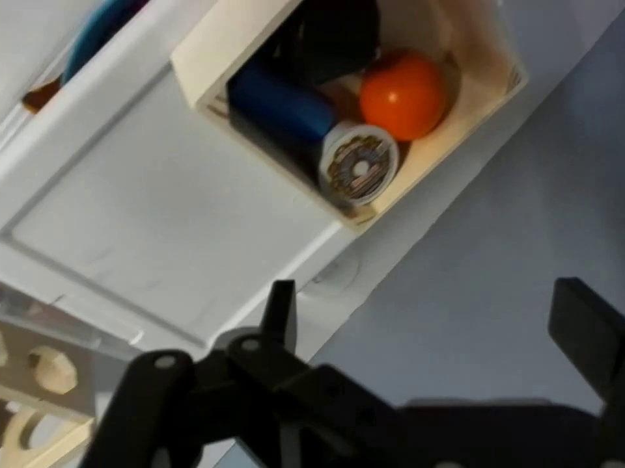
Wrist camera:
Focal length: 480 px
As the crow flies, the surface at <118, 259> to the surface at <439, 280> is 0.37 m.
In this image, the depth of the surface at <439, 280> is roughly 0.56 m.
Going straight from the surface at <506, 374> to the surface at <507, 132> covers 0.27 m.
The estimated distance from the surface at <6, 109> to the surface at <379, 297> is 0.44 m.
Seen from the camera, of the surface at <379, 297> and the surface at <147, 146> the further one is the surface at <379, 297>.
The surface at <507, 132> appears at a camera distance of 0.54 m.
